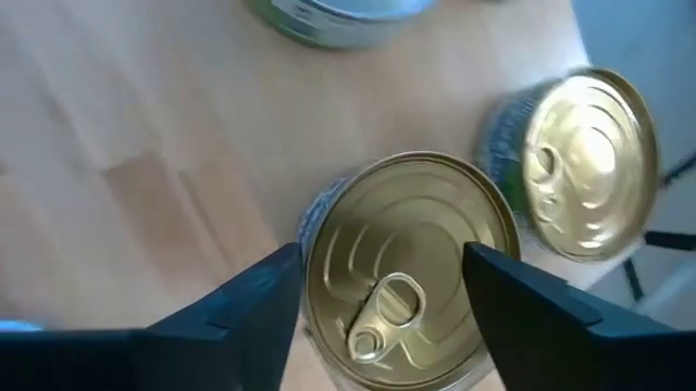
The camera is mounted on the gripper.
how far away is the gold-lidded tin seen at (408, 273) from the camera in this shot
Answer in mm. About 157 mm from the camera.
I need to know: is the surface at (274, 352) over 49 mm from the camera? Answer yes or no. yes
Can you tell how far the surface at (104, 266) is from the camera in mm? Its depth is about 240 mm.
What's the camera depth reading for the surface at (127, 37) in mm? That's 244 mm.
